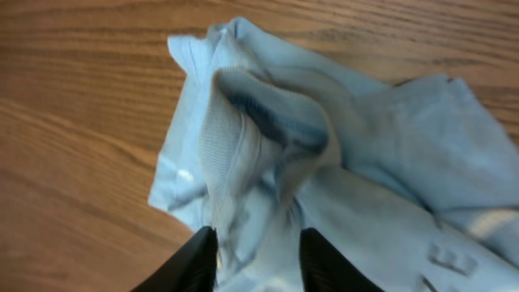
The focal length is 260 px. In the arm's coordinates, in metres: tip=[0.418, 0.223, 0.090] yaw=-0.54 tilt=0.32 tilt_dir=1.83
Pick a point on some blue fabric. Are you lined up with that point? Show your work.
Blue fabric: pixel (306, 146)
Where the gripper would land: (284, 177)
Error right in the picture ≈ 0.013 m
Error up in the picture ≈ 0.018 m
Picture right, in the arm's axes = (cos(yaw), sin(yaw)) = (cos(-0.54), sin(-0.54)) = (0.858, -0.514)
Picture up, in the arm's axes = (-sin(yaw), cos(yaw)) = (0.514, 0.858)
Move = error right × picture right + error up × picture up = 0.013 × (0.858, -0.514) + 0.018 × (0.514, 0.858) = (0.020, 0.009) m
New position = tip + move = (0.418, 0.223) + (0.020, 0.009) = (0.438, 0.232) m
Length of the move = √(0.020² + 0.009²) = 0.022 m
Lined up (within 0.02 m)? 0.022 ≥ 0.02, so no
